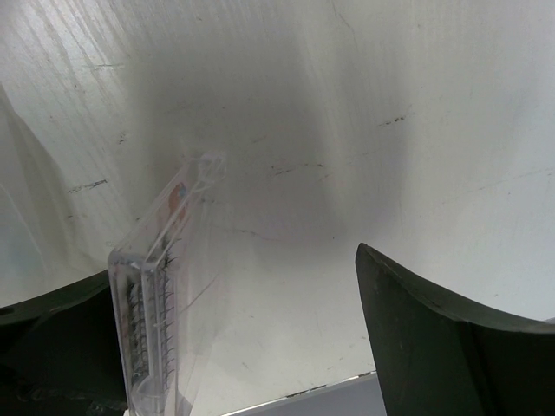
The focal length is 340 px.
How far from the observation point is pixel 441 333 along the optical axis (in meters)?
0.073

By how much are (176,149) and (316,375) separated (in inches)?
6.84

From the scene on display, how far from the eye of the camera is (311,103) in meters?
0.119

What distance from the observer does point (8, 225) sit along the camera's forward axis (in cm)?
13.2

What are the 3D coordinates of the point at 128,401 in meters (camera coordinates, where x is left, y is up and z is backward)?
(0.045, -0.057, -0.102)

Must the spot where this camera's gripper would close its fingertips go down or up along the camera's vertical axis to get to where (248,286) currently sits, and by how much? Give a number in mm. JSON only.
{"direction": "down", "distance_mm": 19}

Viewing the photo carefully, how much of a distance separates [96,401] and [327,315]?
0.123m

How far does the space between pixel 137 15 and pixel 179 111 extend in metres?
0.030

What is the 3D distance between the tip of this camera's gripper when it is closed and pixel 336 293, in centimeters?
5.3

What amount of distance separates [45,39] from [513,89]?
0.519 feet

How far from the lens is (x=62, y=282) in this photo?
0.151m

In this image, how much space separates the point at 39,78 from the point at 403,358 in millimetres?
137

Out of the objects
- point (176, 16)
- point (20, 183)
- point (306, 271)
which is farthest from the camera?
point (306, 271)

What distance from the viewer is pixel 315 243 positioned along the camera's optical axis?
0.156 m

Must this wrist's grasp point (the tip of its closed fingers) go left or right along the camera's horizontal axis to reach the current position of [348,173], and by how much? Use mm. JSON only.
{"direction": "right", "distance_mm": 35}

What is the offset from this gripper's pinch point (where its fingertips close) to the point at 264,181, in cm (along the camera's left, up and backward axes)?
(-0.1, 2.9, 1.5)

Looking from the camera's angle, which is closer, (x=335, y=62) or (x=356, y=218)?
(x=335, y=62)

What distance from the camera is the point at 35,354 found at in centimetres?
6.5

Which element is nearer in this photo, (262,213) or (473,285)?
(262,213)

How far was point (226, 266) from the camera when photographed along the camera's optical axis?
157 mm

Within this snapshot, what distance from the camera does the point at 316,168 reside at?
13.4cm

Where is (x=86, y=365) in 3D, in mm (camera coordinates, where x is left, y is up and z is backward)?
(47, -37, -82)

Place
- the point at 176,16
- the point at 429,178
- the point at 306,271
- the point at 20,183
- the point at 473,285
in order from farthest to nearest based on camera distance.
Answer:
the point at 473,285
the point at 306,271
the point at 429,178
the point at 20,183
the point at 176,16

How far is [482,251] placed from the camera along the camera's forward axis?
0.566ft

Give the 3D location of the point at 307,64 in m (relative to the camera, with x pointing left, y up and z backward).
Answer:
(-0.010, 0.049, -0.111)

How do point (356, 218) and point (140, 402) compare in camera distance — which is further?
point (356, 218)

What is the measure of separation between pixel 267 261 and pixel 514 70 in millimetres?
122
